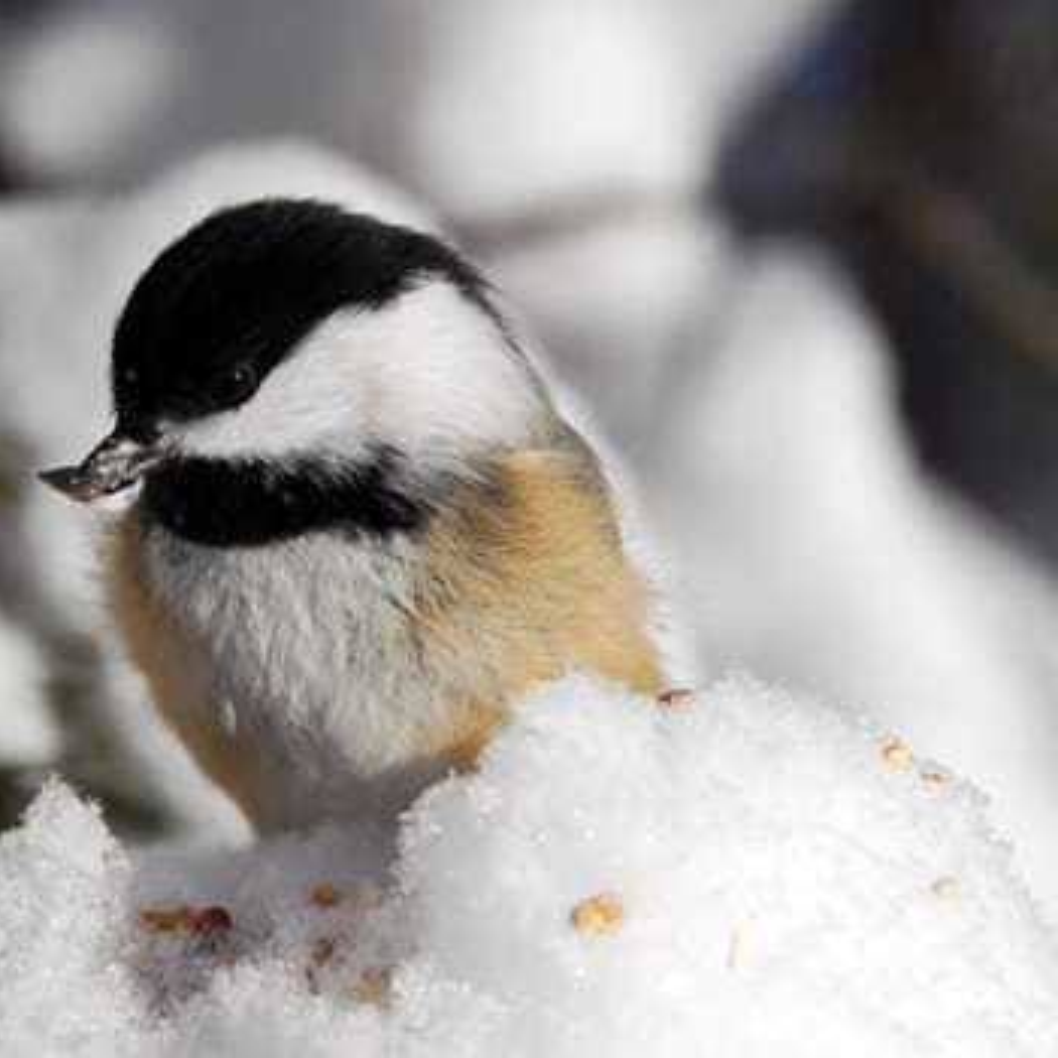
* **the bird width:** 4.7 centimetres
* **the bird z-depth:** 22.2 centimetres
